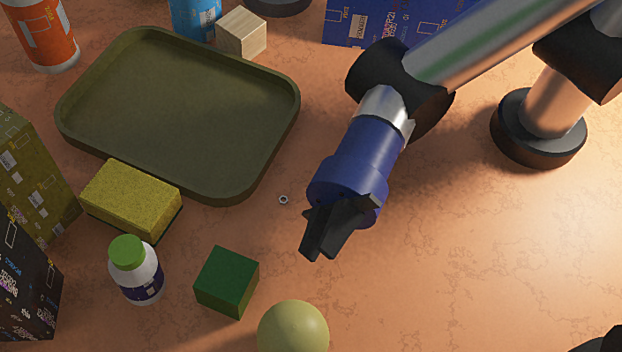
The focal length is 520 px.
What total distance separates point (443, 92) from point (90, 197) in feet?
1.232

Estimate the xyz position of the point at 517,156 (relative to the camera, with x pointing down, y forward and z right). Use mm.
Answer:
(-23, 632, 244)

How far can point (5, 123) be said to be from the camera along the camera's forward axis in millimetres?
425

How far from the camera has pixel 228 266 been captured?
0.494m

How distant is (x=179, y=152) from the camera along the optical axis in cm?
61.0

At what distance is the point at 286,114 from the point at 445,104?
7.66 inches

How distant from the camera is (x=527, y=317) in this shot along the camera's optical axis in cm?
54.2

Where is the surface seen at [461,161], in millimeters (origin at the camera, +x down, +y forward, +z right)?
(-18, 640, 181)

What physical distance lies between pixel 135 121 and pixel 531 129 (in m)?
0.470

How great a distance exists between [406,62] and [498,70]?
0.805 feet

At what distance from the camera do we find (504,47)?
1.636 feet

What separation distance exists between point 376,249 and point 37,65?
0.478 metres

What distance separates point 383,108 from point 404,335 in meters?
0.225

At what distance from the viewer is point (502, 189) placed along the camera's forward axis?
0.623 m

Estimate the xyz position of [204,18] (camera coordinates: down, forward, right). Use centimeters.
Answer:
(-20.3, 67.2, -13.8)

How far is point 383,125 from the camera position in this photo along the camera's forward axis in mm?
512

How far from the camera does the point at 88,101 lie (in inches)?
25.13

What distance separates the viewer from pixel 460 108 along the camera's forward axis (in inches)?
26.93
